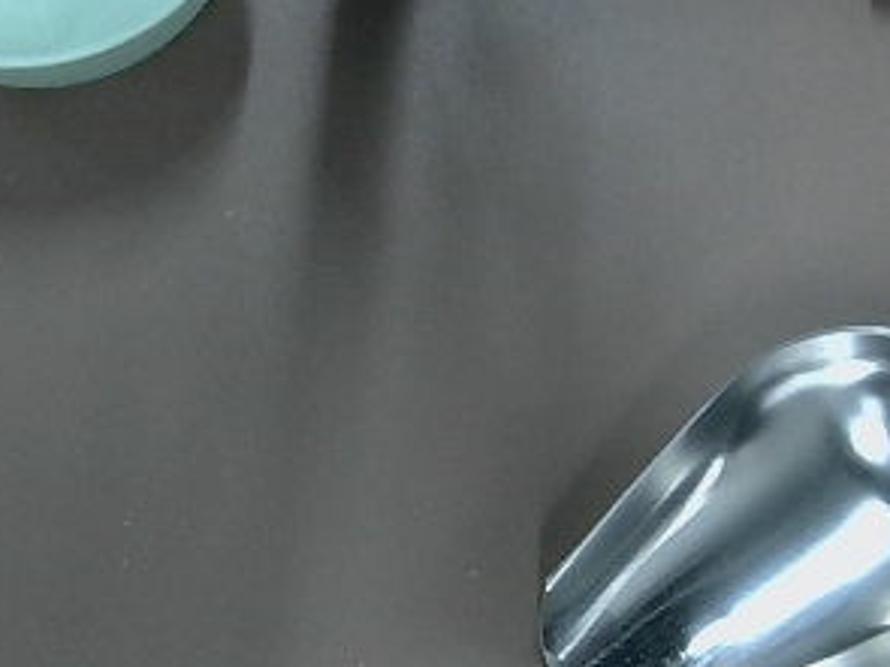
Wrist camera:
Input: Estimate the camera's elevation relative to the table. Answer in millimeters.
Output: 425 mm
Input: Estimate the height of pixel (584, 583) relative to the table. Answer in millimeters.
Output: 18 mm
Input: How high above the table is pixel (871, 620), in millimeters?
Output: 22 mm
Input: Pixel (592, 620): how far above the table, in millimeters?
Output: 15 mm
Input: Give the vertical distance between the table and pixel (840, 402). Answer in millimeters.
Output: 26 mm
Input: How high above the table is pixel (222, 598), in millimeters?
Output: 0 mm
